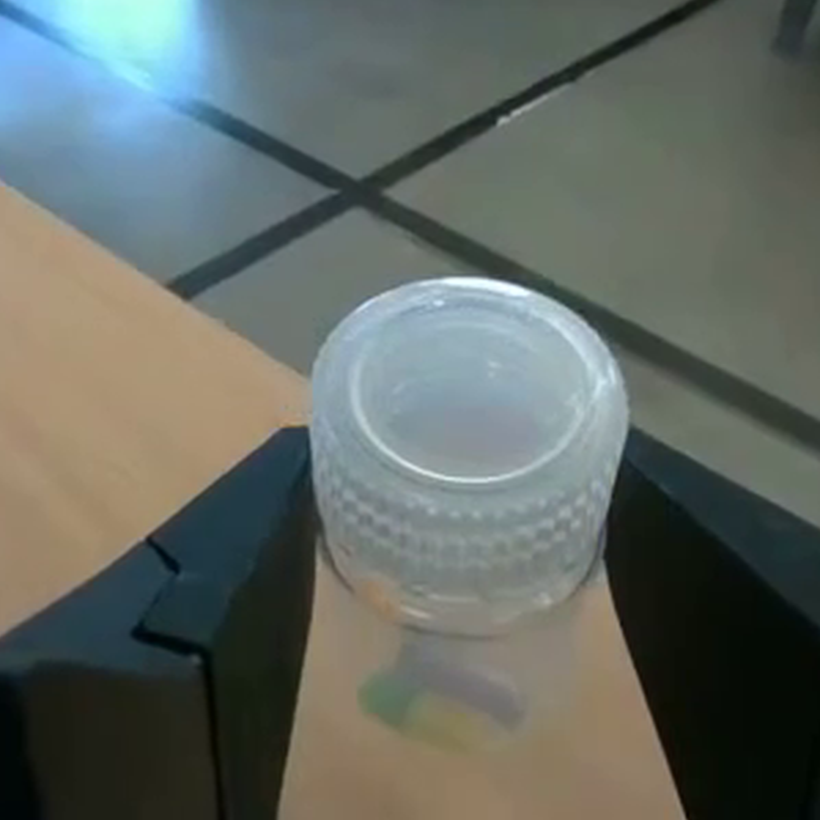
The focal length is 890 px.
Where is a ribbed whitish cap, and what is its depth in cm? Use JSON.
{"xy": [470, 388], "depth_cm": 7.8}
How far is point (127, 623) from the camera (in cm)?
6.1
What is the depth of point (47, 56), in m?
2.497
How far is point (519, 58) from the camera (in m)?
2.538
